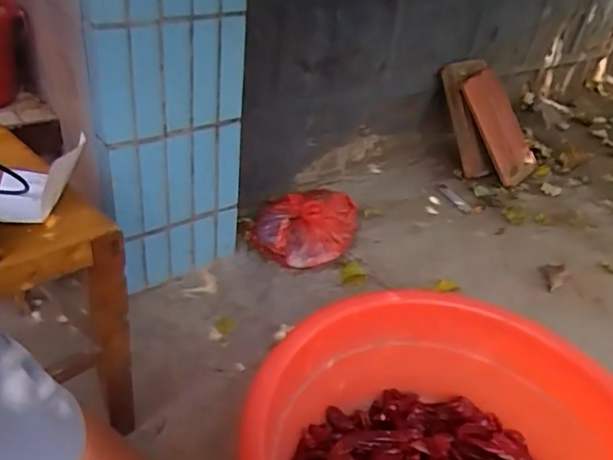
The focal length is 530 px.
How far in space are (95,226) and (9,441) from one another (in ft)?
1.32

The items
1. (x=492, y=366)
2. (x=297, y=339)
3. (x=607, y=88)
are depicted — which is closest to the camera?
(x=297, y=339)

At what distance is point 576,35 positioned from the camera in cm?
179.5

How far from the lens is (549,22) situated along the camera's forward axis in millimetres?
1653

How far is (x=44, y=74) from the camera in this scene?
111.0 cm

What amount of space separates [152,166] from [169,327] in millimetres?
319

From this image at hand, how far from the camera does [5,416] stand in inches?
10.38

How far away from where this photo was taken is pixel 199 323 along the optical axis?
42.53 inches

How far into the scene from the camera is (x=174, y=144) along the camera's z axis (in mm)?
1008

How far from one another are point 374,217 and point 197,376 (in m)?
0.62

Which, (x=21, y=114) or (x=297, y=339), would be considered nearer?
(x=297, y=339)

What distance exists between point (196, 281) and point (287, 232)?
9.16 inches

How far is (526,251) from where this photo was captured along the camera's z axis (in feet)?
4.39

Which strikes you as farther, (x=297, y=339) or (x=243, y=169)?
(x=243, y=169)

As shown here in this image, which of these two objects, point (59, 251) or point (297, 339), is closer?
point (59, 251)

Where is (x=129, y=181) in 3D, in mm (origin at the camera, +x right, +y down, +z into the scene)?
(-331, -91, 1001)

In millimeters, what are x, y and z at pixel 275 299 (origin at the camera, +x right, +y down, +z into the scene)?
(-66, 147, 1134)

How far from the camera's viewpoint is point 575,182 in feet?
5.15

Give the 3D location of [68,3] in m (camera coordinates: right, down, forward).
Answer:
(-0.425, -0.405, 0.956)

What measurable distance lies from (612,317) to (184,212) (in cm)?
95.2

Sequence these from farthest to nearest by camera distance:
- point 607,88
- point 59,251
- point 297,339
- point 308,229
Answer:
point 607,88, point 308,229, point 297,339, point 59,251

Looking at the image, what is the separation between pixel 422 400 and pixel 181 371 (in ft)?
1.44

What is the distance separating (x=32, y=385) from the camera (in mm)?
283
